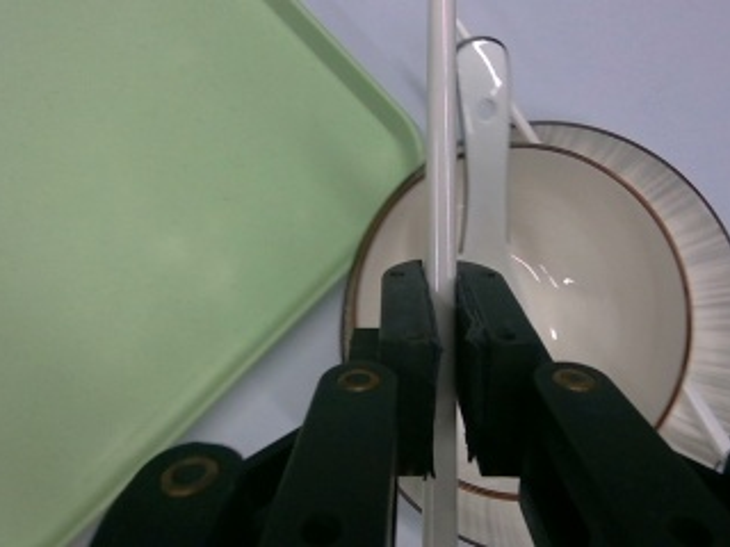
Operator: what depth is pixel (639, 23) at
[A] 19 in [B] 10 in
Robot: B
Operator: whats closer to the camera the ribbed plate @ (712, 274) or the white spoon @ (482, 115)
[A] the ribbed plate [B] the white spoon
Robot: B
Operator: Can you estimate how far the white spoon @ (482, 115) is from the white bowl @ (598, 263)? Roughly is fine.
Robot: 3 in
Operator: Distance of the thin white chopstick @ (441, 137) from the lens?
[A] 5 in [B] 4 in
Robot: B
